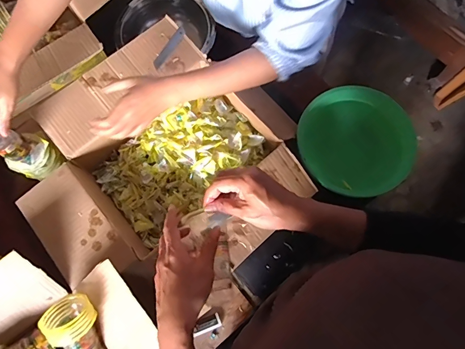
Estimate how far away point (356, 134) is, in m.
0.71
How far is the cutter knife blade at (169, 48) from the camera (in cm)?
71.0
